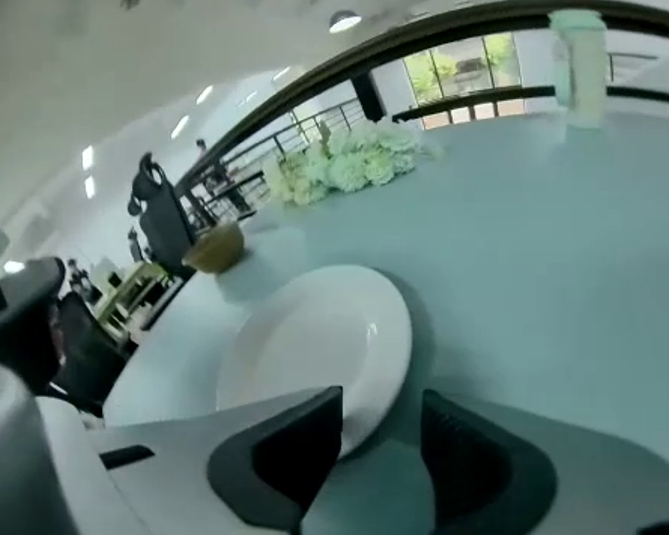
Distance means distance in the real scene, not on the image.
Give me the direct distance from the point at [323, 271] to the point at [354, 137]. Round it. 9 in
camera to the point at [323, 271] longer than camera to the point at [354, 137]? no
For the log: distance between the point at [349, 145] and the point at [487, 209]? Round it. 9 in
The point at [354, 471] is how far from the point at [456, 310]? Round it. 4 in
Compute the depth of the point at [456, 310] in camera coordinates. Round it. 5 in
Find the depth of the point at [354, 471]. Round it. 3 in
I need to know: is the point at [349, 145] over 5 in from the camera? yes
